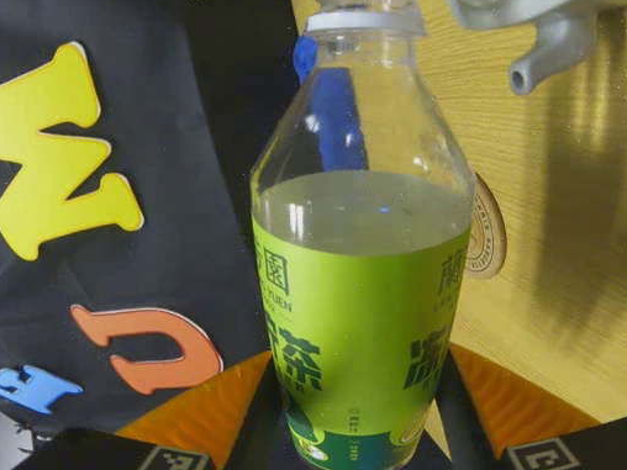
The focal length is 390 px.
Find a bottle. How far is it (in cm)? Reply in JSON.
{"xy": [361, 181], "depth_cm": 8.5}
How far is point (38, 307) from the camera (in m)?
0.554
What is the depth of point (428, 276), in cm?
8.8
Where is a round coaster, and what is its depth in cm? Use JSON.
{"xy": [486, 231], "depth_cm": 26.7}
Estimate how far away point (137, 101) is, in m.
0.495
